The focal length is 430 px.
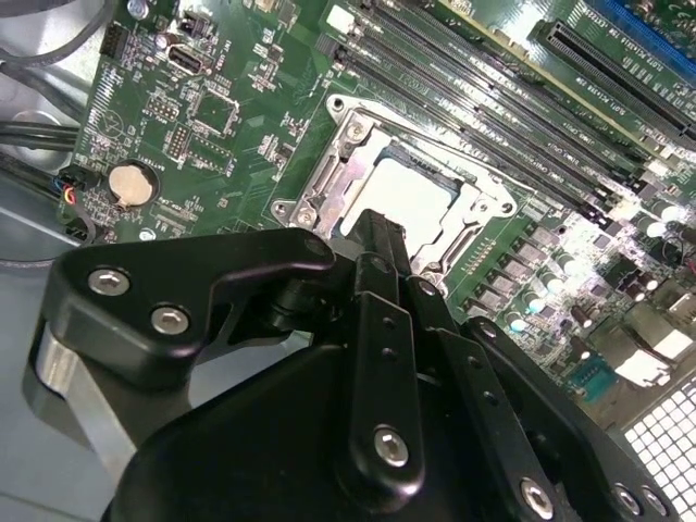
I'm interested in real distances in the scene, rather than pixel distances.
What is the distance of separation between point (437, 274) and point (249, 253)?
0.145 m

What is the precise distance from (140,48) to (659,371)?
292mm

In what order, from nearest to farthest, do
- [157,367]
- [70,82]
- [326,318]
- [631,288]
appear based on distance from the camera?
[157,367] → [326,318] → [70,82] → [631,288]

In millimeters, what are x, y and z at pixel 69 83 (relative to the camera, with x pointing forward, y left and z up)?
(202, 132, 84)

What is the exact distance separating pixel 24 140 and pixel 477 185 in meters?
0.220

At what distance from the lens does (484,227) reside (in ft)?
0.710

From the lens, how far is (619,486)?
7.9cm

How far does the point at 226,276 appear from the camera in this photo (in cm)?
8.7

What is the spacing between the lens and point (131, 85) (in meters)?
0.188

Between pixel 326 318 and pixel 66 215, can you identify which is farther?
pixel 66 215

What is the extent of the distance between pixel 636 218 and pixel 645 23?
0.298 feet

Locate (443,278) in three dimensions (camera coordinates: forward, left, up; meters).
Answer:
(0.230, -0.052, -0.011)

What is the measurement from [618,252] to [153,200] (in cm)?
23.9

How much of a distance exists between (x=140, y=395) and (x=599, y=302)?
242mm

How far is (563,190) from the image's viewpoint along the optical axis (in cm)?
20.5

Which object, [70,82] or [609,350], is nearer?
[70,82]

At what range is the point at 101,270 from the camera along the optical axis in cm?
7.3

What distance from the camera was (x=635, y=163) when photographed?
0.193 meters

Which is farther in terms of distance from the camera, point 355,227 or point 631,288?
point 631,288

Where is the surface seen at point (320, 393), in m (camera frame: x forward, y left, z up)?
(0.076, 0.005, -0.024)

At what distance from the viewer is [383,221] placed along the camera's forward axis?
0.516ft

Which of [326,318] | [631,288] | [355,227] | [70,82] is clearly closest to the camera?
[326,318]

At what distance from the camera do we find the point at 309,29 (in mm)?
178
